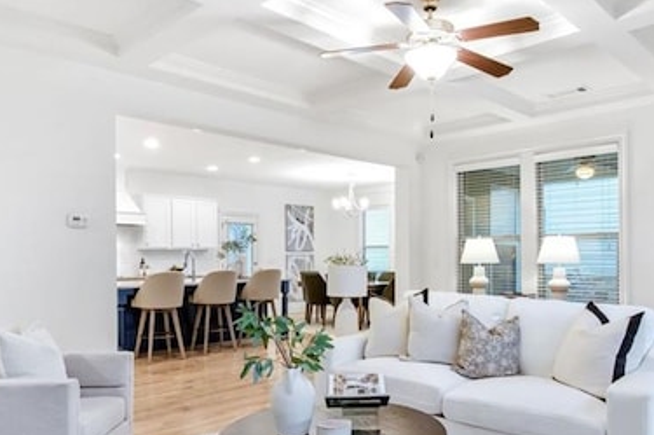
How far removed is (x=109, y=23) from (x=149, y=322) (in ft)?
12.4

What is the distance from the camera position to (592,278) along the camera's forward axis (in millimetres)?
5156

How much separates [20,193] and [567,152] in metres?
4.69

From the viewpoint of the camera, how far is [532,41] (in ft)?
12.0

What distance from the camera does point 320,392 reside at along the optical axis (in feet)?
11.3

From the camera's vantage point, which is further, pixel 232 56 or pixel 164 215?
pixel 164 215

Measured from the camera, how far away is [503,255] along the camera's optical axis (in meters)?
5.95

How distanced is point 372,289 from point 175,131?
388cm

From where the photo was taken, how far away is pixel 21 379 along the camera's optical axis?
2.45 metres

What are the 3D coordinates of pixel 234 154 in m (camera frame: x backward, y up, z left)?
(-8.13, 0.86, 1.27)

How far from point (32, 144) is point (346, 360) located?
2.53 metres

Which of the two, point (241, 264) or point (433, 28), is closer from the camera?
point (433, 28)

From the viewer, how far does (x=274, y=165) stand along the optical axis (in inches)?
358

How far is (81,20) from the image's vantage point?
3.73m

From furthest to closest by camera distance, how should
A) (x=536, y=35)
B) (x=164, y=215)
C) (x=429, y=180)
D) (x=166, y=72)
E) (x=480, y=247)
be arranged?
(x=164, y=215) → (x=429, y=180) → (x=480, y=247) → (x=166, y=72) → (x=536, y=35)

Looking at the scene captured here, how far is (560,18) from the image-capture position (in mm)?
3401

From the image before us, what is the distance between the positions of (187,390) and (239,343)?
7.47ft

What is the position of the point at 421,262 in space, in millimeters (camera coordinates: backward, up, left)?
(-6554, -559, -1156)

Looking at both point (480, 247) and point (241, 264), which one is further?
point (241, 264)

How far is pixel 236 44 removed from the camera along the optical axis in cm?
402

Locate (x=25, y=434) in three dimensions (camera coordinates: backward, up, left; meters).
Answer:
(-2.38, -0.92, 1.26)

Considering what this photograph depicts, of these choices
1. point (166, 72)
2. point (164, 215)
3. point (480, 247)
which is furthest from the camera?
point (164, 215)

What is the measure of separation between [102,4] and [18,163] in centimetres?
119
